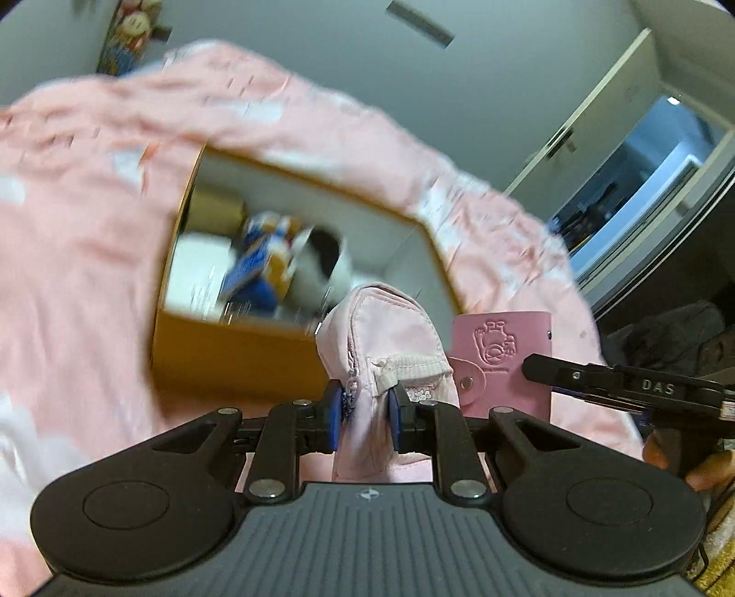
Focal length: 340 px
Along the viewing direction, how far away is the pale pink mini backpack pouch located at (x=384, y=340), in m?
Approximately 0.152 metres

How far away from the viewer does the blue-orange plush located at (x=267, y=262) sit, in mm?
Approximately 297 millimetres

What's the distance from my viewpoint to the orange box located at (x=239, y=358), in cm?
Approximately 21.7 centimetres

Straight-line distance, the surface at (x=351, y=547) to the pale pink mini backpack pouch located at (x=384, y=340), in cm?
Approximately 10.8 centimetres

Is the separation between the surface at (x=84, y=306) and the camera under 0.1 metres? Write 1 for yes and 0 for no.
0

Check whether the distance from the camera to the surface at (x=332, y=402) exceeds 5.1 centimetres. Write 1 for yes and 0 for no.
1

